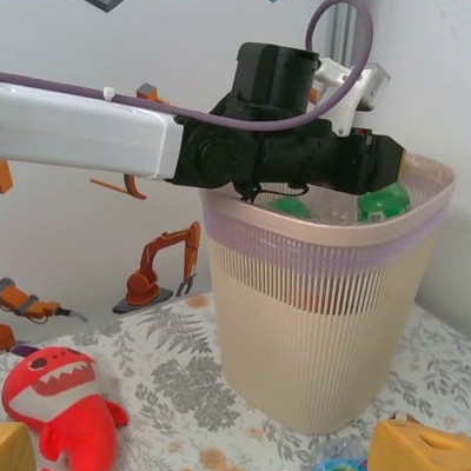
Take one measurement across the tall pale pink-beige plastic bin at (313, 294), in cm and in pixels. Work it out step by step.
Actual span ≈ 23.4 cm
Edges: (216, 313), (417, 288)
Span in pixels = √((417 − 216)² + (313 − 288)²) = 203 px
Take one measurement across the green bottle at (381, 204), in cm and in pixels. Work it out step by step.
Actual span ≈ 6.1 cm
Edges: (358, 213), (407, 195)
Span in pixels = √((407 − 358)² + (213 − 195)²) = 52 px
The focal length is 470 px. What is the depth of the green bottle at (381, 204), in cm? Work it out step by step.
Depth = focal length × actual span ÷ span in pixels = 470 × 6.1 ÷ 52 = 55.1 cm
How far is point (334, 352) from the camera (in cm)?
49.8
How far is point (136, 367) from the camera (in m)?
0.699
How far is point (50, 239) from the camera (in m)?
0.764
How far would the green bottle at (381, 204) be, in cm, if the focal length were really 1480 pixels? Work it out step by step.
Depth = focal length × actual span ÷ span in pixels = 1480 × 6.1 ÷ 52 = 173.6 cm
